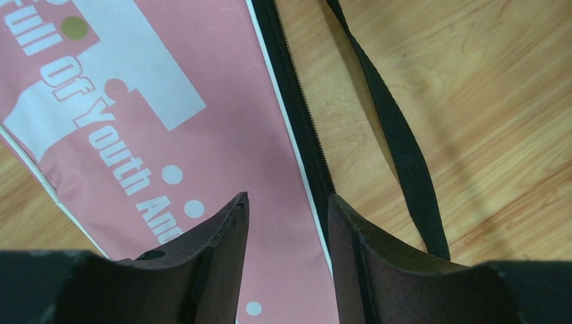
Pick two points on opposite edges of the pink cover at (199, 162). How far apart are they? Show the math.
Real span ~ 15.1 cm
Edge pixels: (25, 162), (298, 162)
Span in pixels = 298 - 25 = 273 px
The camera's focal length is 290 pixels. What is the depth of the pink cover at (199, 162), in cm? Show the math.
Distance = focal length * real span / span in pixels = 290 * 15.1 / 273 = 16.0 cm
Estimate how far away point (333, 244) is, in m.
0.124
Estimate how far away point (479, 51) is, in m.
0.174
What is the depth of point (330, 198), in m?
0.137
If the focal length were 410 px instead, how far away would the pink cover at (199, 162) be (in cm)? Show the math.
Distance = focal length * real span / span in pixels = 410 * 15.1 / 273 = 22.7 cm
